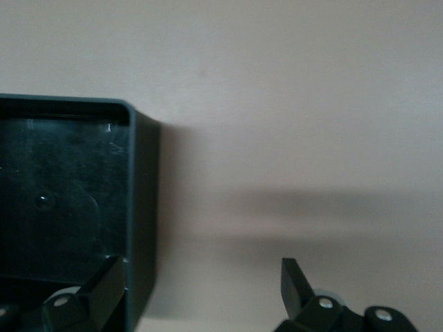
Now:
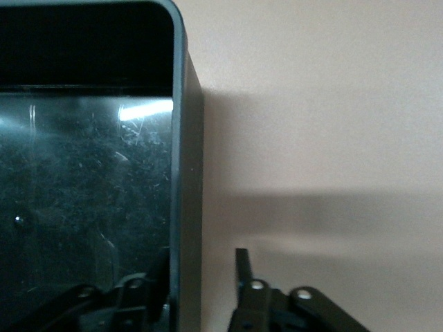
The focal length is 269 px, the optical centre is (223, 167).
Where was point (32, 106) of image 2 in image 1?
[51, 128]
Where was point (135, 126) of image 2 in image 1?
[119, 143]
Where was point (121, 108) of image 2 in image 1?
[110, 132]
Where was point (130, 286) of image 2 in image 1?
on the gripper
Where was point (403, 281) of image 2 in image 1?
[274, 243]
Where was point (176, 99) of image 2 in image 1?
[130, 146]
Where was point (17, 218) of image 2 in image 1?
[42, 197]
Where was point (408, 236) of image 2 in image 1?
[278, 216]
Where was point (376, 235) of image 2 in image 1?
[259, 215]
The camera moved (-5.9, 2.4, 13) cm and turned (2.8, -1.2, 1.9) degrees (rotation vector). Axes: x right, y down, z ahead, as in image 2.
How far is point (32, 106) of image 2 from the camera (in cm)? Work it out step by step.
Same point in image 1: (51, 128)
Lens distortion: small
Corrected for the turn = (51, 128) rotated by (-2.8, 1.2, -1.9) degrees = (59, 147)
Shift in y = 147 − 106 = 41 px
Pixels from centre = 147 − 167 = -20 px
Depth = (focal length × move down − pixels from centre × move ahead) / shift = (269 × 2.4 − (-20) × 13) / 41 = (645.6 − (-260)) / 41 = 905.6 / 41 = 22.1 cm
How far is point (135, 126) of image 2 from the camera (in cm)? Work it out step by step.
Same point in image 1: (119, 143)
Lens distortion: small
Corrected for the turn = (119, 143) rotated by (-2.8, 1.2, -1.9) degrees = (125, 160)
Shift in y = 160 − 126 = 34 px
Pixels from centre = 160 − 167 = -7 px
Depth = (focal length × move down − pixels from centre × move ahead) / shift = (269 × 2.4 − (-7) × 13) / 34 = (645.6 − (-91)) / 34 = 736.6 / 34 = 21.7 cm
